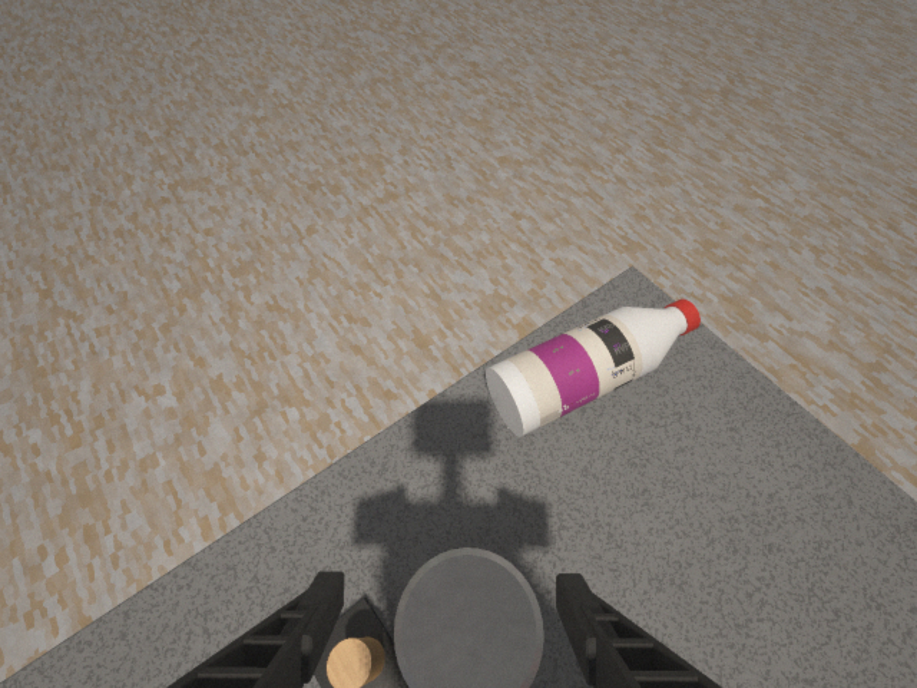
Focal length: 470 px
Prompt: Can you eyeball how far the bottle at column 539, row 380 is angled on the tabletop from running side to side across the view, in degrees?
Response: 27

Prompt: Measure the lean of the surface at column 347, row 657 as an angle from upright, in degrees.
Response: 90

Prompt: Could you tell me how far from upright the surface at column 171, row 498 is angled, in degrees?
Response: 90

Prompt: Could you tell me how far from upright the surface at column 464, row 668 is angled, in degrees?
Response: 90

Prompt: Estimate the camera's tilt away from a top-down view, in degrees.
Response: 31

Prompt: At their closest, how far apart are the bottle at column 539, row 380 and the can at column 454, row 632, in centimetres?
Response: 10

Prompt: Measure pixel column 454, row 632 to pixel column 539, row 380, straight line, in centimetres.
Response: 18

